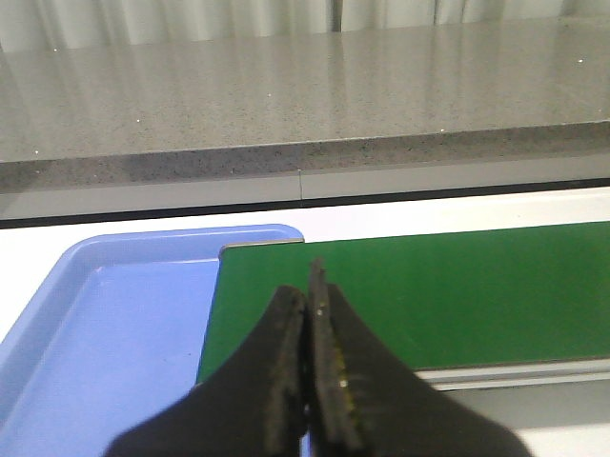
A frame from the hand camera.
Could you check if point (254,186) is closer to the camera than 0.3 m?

No.

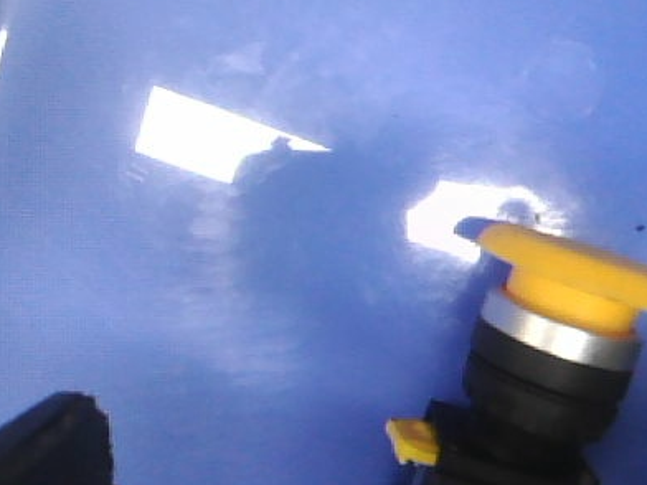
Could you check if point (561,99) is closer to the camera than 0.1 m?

No.

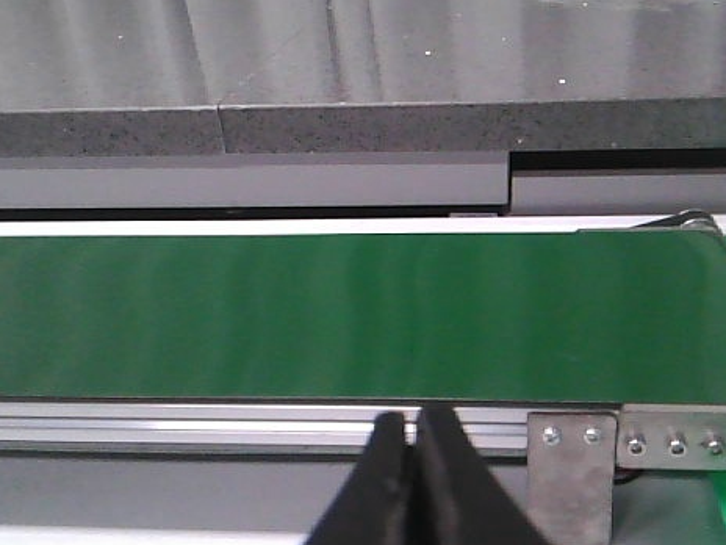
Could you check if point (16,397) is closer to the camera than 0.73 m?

Yes.

